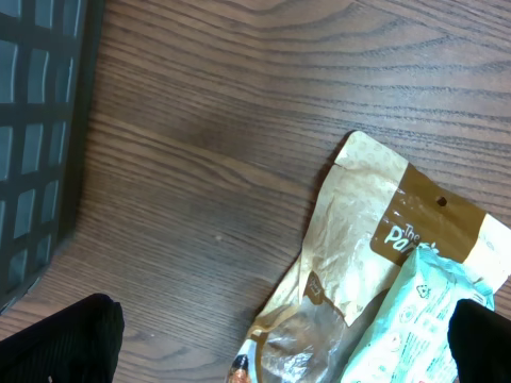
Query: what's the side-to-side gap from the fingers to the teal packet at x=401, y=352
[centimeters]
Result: Right 7.6 cm.
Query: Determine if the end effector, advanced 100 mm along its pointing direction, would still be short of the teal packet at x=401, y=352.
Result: No.
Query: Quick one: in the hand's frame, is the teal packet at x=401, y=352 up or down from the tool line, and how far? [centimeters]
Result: Down 11.2 cm.
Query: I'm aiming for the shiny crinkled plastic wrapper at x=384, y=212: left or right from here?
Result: Right.
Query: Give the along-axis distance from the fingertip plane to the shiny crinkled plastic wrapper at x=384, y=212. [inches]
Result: 4.8 in.
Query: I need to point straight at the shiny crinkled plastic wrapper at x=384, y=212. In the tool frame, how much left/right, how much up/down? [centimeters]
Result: Right 6.6 cm, then down 3.6 cm.
